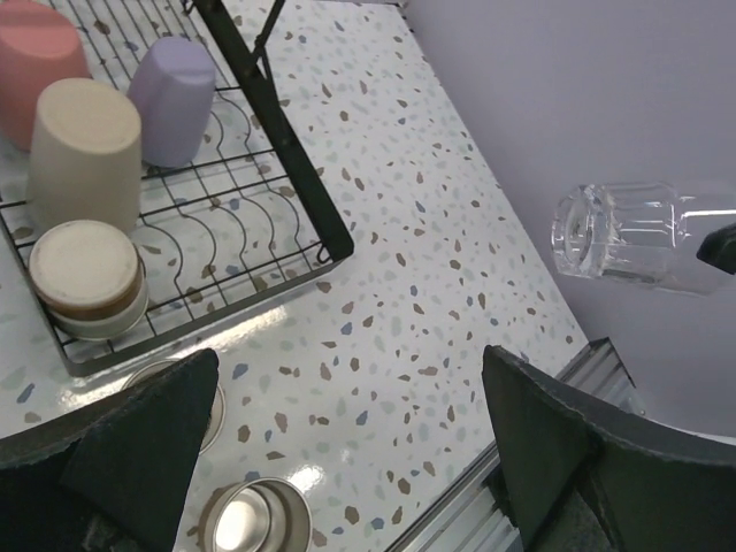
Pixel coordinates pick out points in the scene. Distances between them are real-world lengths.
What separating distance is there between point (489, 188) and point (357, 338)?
401mm

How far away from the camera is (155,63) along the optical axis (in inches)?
14.48

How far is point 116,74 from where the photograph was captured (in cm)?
48.6

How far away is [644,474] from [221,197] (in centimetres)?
50.1

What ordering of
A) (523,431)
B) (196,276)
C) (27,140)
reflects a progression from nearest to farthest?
1. (523,431)
2. (27,140)
3. (196,276)

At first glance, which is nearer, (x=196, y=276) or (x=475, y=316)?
(x=196, y=276)

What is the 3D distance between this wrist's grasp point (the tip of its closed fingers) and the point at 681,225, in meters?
0.175

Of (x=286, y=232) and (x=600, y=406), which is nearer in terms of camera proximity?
(x=600, y=406)

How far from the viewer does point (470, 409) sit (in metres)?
0.585

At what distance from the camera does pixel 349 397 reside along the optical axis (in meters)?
0.500

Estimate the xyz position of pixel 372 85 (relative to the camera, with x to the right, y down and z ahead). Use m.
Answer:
(-0.005, -0.307, 0.708)

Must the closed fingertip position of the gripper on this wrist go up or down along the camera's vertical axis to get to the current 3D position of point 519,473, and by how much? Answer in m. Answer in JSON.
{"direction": "down", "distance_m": 0.025}

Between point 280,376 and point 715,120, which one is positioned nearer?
point 280,376

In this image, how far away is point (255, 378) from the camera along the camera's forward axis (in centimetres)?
45.3

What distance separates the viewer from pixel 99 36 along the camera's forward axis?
19.34 inches

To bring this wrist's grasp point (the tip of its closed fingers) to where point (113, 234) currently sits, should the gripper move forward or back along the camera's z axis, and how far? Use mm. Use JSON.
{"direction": "forward", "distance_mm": 174}

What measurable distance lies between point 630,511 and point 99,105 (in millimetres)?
367

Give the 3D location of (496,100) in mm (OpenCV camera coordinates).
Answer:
(218, -323, 804)

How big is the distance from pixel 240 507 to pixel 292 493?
7.7 cm

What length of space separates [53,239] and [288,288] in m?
0.214

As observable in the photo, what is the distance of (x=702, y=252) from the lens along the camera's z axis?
21.0 centimetres

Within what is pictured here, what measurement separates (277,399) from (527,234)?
56.9 cm

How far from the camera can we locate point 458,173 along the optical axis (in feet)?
2.447

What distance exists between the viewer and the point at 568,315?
771 millimetres

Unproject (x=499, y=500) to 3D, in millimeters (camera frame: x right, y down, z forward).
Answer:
(155, 275, 554)

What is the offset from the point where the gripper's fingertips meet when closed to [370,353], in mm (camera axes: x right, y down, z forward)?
(3, 64, 387)

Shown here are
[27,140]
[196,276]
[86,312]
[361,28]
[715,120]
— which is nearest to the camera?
[86,312]
